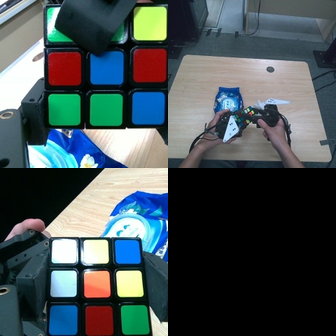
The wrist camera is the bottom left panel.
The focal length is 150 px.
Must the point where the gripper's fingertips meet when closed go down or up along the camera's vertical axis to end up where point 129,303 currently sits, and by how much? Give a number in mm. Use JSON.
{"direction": "down", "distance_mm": 24}

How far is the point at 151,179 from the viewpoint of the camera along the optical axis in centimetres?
34.2

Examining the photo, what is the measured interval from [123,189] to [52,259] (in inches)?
13.93

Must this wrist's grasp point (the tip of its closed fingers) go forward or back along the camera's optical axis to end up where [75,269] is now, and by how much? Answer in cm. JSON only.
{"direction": "back", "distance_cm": 2.1}

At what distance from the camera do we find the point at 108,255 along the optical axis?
3.78 inches

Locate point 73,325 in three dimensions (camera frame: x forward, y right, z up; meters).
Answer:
(0.085, -0.006, -0.041)

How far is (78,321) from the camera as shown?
3.36 inches

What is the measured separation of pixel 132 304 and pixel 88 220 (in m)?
0.315

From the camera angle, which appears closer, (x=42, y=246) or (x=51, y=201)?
(x=42, y=246)

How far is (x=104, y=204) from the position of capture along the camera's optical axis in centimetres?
38.7

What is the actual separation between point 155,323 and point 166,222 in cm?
13.4

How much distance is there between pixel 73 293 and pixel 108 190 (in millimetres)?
392

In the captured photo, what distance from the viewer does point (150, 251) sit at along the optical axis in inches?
8.25

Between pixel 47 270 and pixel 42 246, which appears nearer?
pixel 47 270

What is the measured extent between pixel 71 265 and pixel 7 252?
9.0 centimetres

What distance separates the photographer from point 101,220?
352 millimetres

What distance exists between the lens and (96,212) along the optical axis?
0.388 m

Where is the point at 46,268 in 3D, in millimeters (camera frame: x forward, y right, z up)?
(88, -22, -10)

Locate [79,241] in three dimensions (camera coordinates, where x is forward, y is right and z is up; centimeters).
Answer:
(10.1, -0.3, 0.7)

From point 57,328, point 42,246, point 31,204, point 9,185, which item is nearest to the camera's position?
point 57,328

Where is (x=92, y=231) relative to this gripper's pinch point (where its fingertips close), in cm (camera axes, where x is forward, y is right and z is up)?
(23.2, 1.3, 5.3)

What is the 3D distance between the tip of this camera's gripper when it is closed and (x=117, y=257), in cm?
2.2

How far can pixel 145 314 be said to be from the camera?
0.088m

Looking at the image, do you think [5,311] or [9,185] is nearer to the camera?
[5,311]

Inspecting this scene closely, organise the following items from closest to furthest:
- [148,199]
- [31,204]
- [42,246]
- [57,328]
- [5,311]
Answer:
1. [5,311]
2. [57,328]
3. [42,246]
4. [148,199]
5. [31,204]

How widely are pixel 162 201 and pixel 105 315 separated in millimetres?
219

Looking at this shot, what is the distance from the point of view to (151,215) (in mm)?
249
